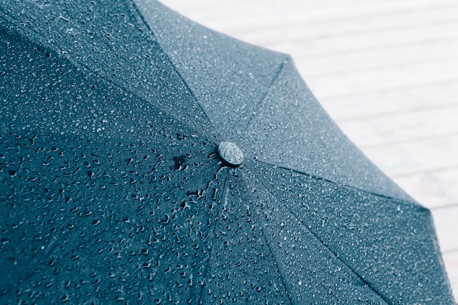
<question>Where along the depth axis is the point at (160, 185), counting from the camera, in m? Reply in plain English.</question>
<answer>Along the camera's viewing axis, the point at (160, 185) is 1.33 m out.</answer>
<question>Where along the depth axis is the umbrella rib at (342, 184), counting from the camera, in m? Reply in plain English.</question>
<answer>Along the camera's viewing axis, the umbrella rib at (342, 184) is 1.61 m out.</answer>
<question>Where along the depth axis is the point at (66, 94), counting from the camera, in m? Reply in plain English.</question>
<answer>Along the camera's viewing axis, the point at (66, 94) is 1.37 m out.</answer>
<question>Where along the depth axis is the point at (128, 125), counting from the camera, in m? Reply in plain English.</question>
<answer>Along the camera's viewing axis, the point at (128, 125) is 1.38 m out.</answer>
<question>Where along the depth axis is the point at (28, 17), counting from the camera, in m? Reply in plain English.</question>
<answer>Along the camera's viewing axis, the point at (28, 17) is 1.45 m out.</answer>
